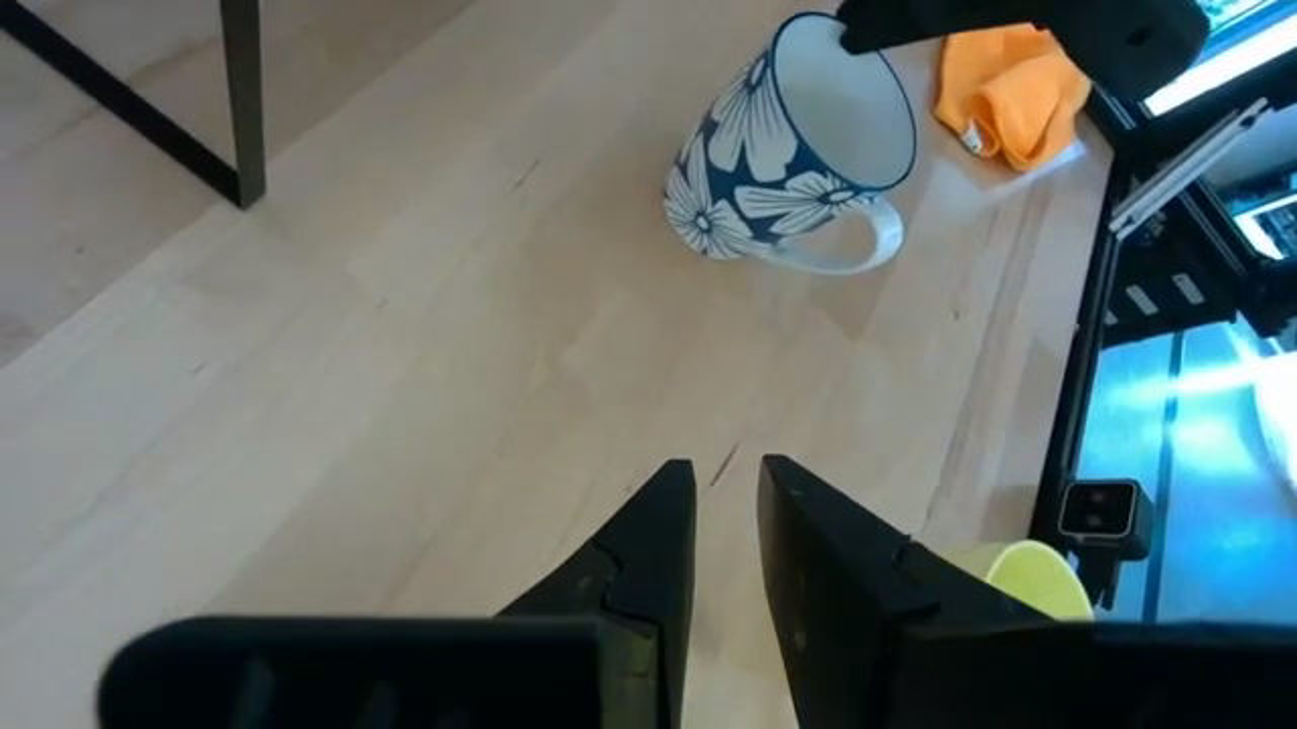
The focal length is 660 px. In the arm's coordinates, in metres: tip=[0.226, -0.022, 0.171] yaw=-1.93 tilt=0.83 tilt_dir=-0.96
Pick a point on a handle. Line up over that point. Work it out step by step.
Handle: at (791, 256)
Where the gripper would land: (437, 540)
Offset right in the image ≈ 0.151 m
Offset up in the image ≈ 0.142 m
Image right, in the arm's axes = (cos(yaw), sin(yaw)) = (cos(-1.93), sin(-1.93)) = (-0.352, -0.936)
Image up, in the arm's axes = (-sin(yaw), cos(yaw)) = (0.936, -0.352)
Move = offset right · image right + offset up · image up = 0.151 · (-0.352, -0.936) + 0.142 · (0.936, -0.352) = (0.080, -0.191) m
New position = tip + move = (0.226, -0.022) + (0.080, -0.191) = (0.306, -0.213) m
Distance to move = √(0.080² + (-0.191)²) = 0.207 m
Already lined up (within 0.02 m)? 0.207 ≥ 0.02, so no
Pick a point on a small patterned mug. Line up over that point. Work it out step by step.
Small patterned mug: at (799, 150)
Where the gripper would land: (437, 540)
Offset right in the image ≈ 0.099 m
Offset up in the image ≈ 0.147 m
Image right, in the arm's axes = (cos(yaw), sin(yaw)) = (cos(-1.93), sin(-1.93)) = (-0.352, -0.936)
Image up, in the arm's axes = (-sin(yaw), cos(yaw)) = (0.936, -0.352)
Move = offset right · image right + offset up · image up = 0.099 · (-0.352, -0.936) + 0.147 · (0.936, -0.352) = (0.103, -0.144) m
New position = tip + move = (0.226, -0.022) + (0.103, -0.144) = (0.329, -0.166) m
Distance to move = √(0.103² + (-0.144)²) = 0.177 m
Already lined up (within 0.02 m)? 0.177 ≥ 0.02, so no
